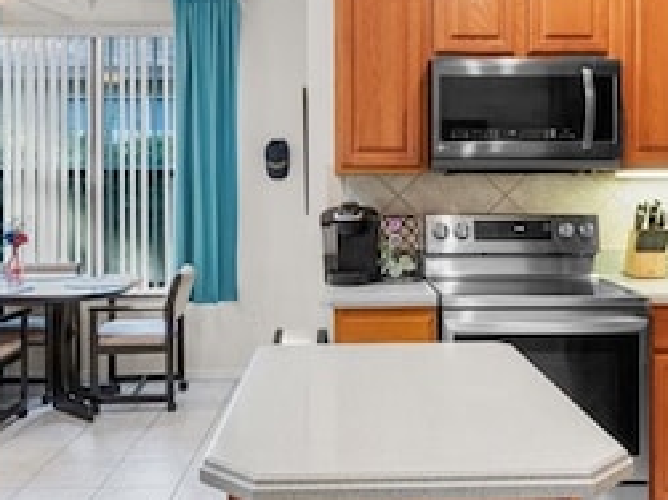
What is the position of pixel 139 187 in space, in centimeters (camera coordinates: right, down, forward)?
(-135, -44, 579)

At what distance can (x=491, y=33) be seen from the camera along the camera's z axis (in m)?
3.34

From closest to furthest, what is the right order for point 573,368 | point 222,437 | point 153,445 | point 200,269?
point 222,437 → point 573,368 → point 153,445 → point 200,269

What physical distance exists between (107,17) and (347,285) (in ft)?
11.0

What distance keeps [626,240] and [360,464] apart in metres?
2.80

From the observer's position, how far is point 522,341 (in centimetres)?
302

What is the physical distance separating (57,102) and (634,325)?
4.29 m

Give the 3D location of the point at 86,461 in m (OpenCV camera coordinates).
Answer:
(-1.22, 1.05, 4.16)

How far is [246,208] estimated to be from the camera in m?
5.65

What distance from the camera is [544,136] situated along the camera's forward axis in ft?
10.8

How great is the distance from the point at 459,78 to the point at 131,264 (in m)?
3.30

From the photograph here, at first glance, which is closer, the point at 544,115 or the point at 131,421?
the point at 544,115

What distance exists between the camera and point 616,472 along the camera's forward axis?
3.81 feet

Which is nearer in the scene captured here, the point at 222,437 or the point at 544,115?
the point at 222,437

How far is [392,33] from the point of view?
3.33 m

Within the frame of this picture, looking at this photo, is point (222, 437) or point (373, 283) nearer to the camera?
point (222, 437)

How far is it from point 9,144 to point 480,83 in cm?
375

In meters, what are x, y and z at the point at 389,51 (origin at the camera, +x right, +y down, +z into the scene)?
(0.23, -0.81, 3.33)

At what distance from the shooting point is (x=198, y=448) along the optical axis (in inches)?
169

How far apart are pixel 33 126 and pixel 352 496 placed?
5228mm

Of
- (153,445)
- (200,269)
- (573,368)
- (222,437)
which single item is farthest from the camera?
(200,269)

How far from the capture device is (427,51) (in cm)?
334

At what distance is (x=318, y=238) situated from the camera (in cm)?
371
